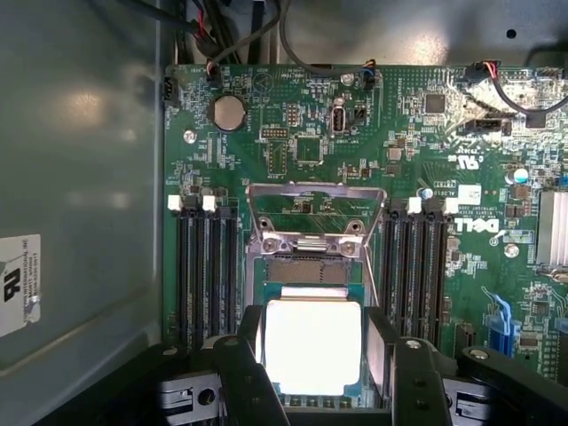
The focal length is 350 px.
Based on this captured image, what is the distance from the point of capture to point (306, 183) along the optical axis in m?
0.141

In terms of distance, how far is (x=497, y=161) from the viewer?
0.202 metres

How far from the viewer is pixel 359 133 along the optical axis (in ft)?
0.676

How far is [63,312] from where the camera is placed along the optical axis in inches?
5.17

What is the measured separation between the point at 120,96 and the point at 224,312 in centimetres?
13.4

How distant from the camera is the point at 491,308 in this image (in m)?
0.208

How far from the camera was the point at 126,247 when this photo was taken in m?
0.178

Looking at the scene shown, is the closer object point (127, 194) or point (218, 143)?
point (127, 194)

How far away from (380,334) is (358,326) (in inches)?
0.78

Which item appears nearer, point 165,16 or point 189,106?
point 165,16

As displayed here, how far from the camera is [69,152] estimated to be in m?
0.132

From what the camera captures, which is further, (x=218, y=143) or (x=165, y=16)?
(x=218, y=143)

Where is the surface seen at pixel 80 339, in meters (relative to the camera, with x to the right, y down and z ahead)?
(-0.084, 0.050, 0.142)

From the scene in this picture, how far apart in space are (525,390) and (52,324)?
0.487 ft

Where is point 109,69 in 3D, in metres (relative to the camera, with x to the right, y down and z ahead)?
(-0.079, -0.067, 0.156)

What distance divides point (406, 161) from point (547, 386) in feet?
0.468

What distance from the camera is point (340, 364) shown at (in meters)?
0.137

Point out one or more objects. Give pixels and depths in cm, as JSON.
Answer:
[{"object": "cpu", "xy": [312, 337], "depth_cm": 13.9}]
